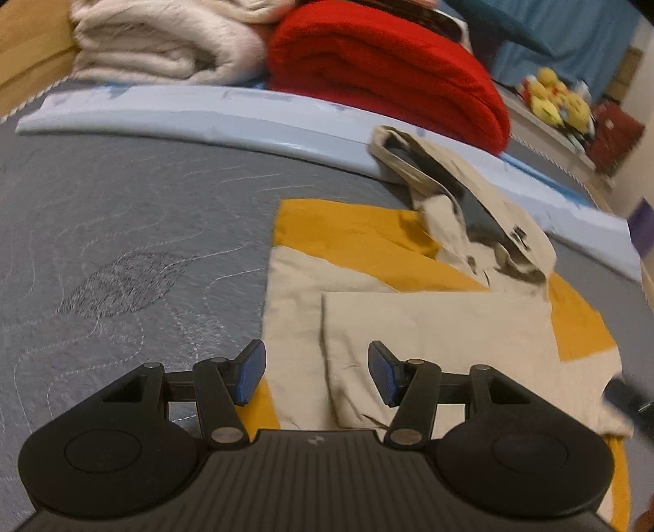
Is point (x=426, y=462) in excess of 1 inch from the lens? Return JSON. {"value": true}
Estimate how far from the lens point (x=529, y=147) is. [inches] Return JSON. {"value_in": 37.0}
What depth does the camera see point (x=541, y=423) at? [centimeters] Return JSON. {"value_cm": 5.4}
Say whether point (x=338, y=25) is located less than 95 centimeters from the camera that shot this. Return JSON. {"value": true}
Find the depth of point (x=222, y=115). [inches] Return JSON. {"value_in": 16.9}
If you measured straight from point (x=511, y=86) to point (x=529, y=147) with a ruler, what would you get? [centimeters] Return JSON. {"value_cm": 67.2}
